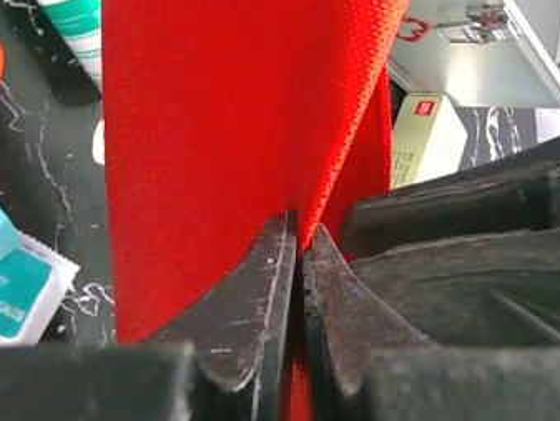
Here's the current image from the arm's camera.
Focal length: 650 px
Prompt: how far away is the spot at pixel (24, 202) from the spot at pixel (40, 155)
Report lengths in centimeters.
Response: 1.9cm

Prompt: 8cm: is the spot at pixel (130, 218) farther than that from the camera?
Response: yes

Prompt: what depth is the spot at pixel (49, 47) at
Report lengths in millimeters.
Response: 258mm

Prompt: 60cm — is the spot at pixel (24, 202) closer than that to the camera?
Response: yes

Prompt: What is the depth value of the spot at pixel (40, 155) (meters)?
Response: 0.262m

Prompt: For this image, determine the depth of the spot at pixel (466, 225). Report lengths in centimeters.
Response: 16.4cm

